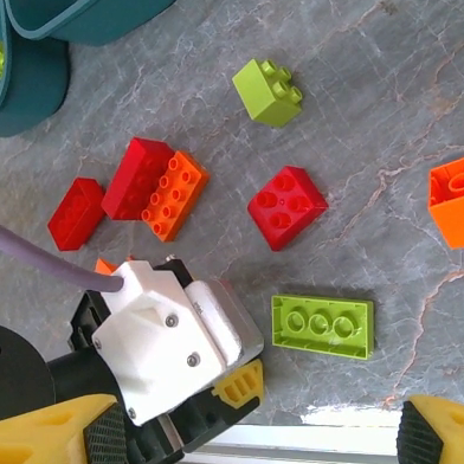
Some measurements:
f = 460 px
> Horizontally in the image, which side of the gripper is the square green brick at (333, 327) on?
right
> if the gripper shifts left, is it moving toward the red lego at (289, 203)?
no
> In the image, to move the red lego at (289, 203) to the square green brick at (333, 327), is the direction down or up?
down
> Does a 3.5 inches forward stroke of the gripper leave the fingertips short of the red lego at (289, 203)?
yes
